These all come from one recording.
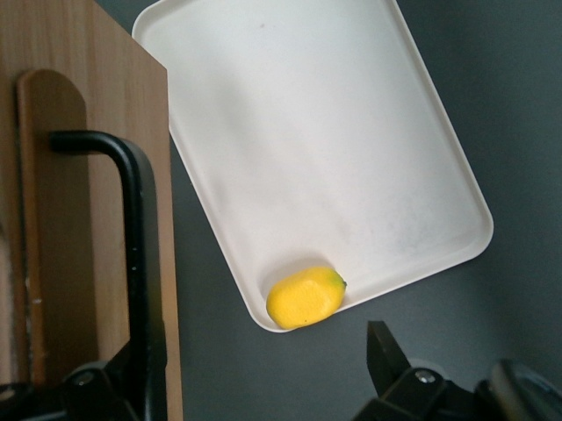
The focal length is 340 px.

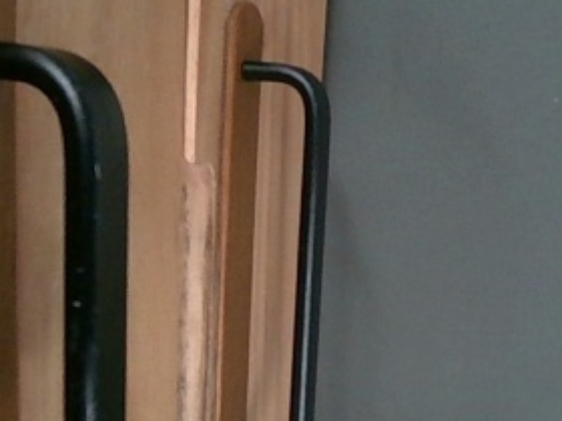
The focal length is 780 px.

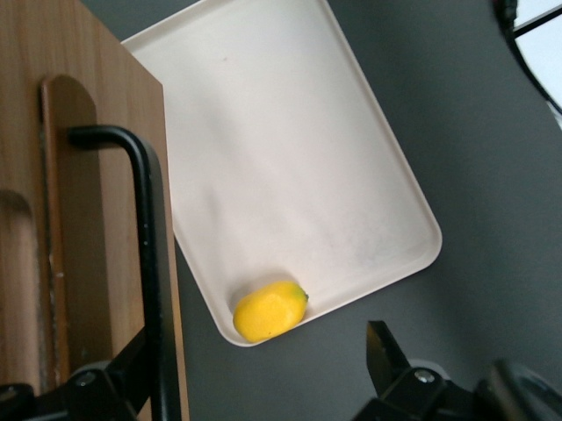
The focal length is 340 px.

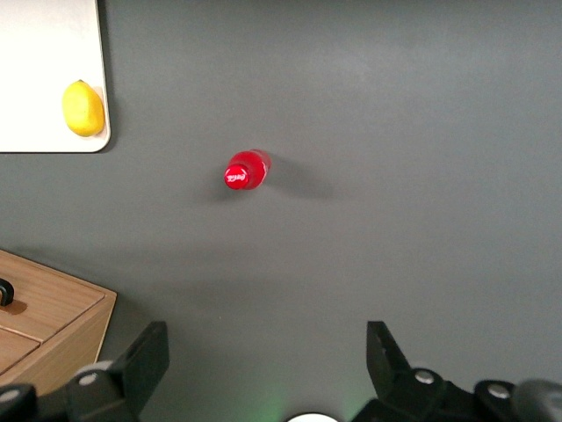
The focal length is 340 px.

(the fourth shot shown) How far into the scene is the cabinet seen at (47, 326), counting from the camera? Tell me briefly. Depth: 478 millimetres.
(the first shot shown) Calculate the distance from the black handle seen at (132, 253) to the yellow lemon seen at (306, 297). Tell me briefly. Close to 239 millimetres.
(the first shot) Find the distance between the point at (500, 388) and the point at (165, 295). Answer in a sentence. That's roughly 171 millimetres.
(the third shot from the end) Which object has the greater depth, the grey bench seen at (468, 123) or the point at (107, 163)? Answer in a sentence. The farther one is the grey bench seen at (468, 123).
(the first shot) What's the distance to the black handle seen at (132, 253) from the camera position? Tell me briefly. Around 108 millimetres.
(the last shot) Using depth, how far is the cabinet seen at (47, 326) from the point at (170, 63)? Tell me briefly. approx 431 millimetres
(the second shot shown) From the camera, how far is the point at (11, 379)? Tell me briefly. 172 millimetres or so.
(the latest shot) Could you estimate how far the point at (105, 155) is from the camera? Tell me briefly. About 563 millimetres.
